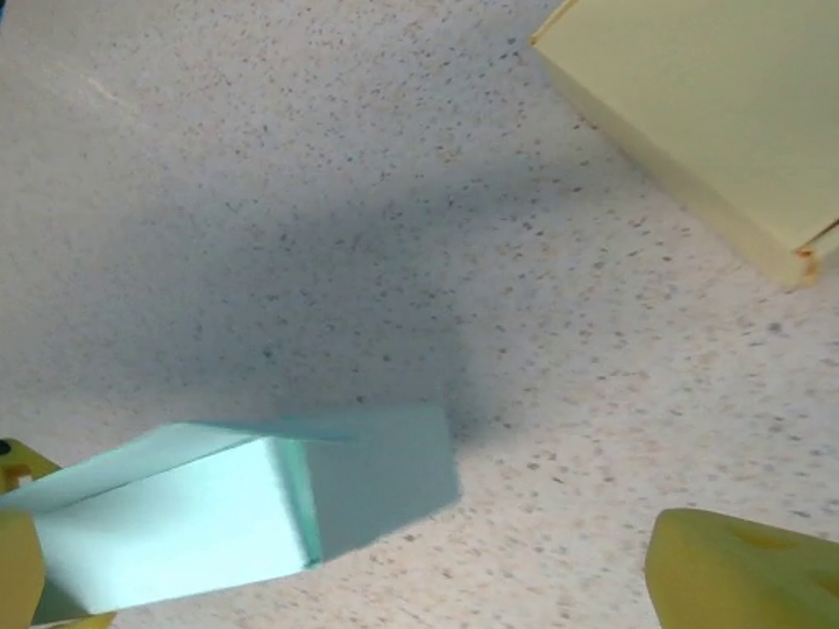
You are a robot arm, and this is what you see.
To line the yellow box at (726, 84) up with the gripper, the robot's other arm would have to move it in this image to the left.
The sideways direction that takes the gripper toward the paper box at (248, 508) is left.
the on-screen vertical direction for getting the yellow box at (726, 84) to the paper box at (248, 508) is down
